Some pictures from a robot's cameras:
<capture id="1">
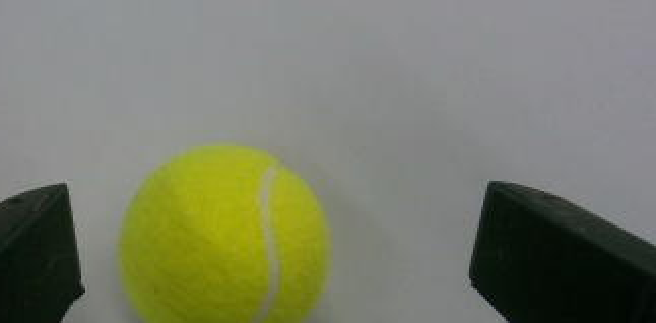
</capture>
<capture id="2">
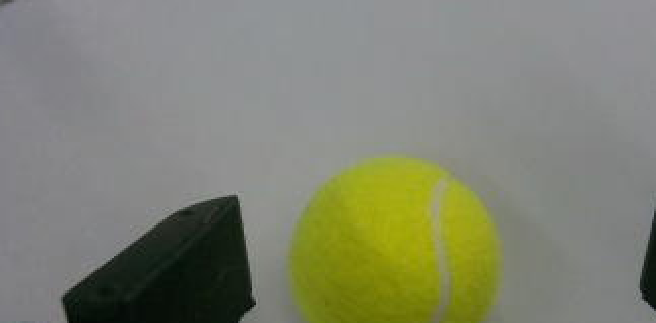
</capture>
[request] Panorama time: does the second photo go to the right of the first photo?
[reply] no
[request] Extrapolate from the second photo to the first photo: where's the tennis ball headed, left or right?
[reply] left
